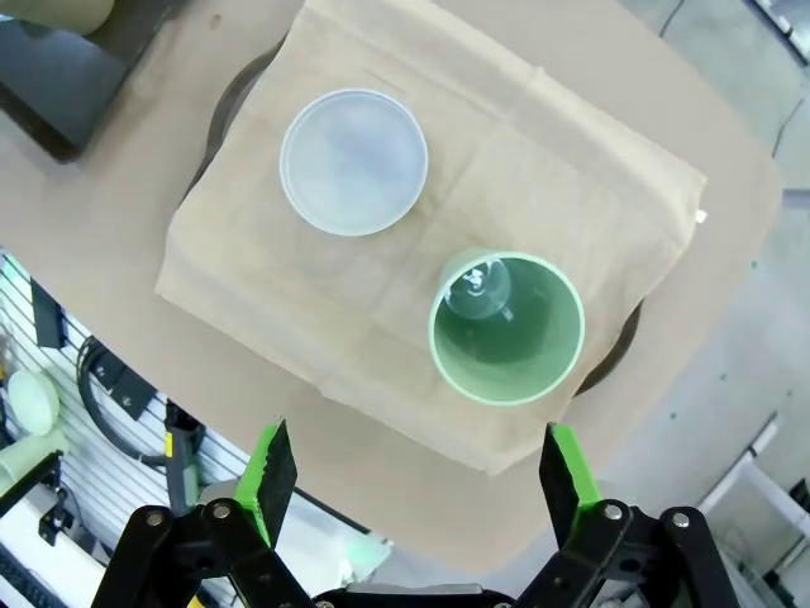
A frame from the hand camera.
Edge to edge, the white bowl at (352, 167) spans 11.5 cm.
